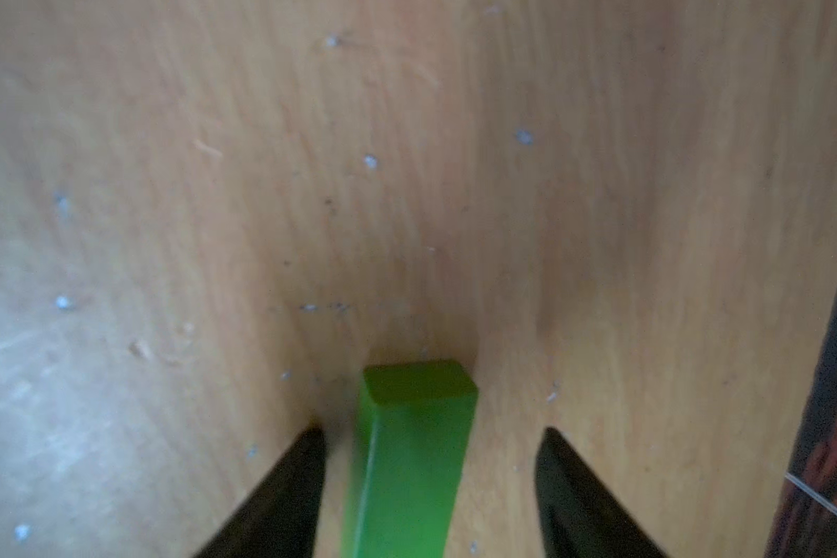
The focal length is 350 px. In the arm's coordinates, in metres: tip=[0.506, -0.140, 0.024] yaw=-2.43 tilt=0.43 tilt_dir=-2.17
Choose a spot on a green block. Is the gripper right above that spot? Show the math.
Green block: pixel (410, 478)
Where the gripper would land: (421, 446)
Offset right in the picture ≈ -0.006 m
Offset up in the picture ≈ -0.001 m
Picture right, in the arm's axes = (cos(yaw), sin(yaw)) = (cos(-2.43), sin(-2.43)) = (-0.757, -0.653)
Picture up, in the arm's axes = (-sin(yaw), cos(yaw)) = (0.653, -0.757)
Move = offset right · picture right + offset up · picture up = -0.006 · (-0.757, -0.653) + (-0.001) · (0.653, -0.757) = (0.004, 0.005) m
New position = tip + move = (0.506, -0.140) + (0.004, 0.005) = (0.510, -0.135) m
Distance to move = √(0.004² + 0.005²) = 0.006 m
Lined up (within 0.02 m)? 0.006 < 0.02, so yes
